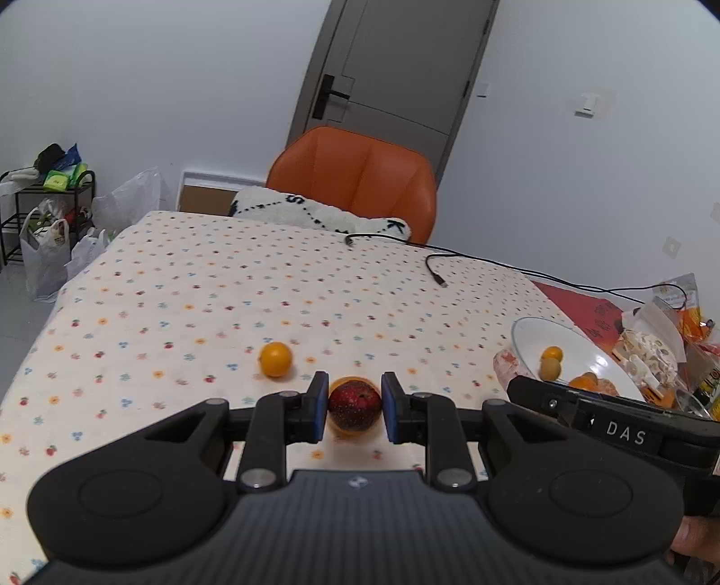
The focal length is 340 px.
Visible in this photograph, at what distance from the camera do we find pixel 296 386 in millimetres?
231

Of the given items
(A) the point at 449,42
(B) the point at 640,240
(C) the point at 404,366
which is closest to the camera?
(C) the point at 404,366

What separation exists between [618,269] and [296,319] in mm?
1012

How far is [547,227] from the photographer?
1.098 m

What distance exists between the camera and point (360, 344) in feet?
0.972

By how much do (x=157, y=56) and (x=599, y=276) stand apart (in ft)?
6.671

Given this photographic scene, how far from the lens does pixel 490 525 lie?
45 millimetres

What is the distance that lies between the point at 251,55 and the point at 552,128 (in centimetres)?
136.1

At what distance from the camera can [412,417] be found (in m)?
0.104

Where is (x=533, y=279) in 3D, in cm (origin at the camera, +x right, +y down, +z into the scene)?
(39.3, -4.8, 68.1)

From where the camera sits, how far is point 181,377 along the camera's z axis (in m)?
0.201

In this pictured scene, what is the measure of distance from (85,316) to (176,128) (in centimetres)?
150.6

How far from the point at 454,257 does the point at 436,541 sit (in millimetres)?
609

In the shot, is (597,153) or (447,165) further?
(447,165)

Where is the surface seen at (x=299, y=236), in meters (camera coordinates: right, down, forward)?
(-0.086, -0.095, 0.478)

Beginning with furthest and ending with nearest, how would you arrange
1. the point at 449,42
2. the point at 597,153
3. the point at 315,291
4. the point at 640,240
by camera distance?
the point at 449,42
the point at 597,153
the point at 640,240
the point at 315,291

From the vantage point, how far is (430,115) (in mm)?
1572

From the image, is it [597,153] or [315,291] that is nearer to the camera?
[315,291]

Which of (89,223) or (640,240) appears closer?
(640,240)

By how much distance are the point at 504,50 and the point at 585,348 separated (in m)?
1.699

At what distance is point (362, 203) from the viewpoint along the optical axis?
933mm

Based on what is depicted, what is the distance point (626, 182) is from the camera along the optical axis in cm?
76.8

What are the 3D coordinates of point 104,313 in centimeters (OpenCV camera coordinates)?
(-21.0, 1.0, 21.8)
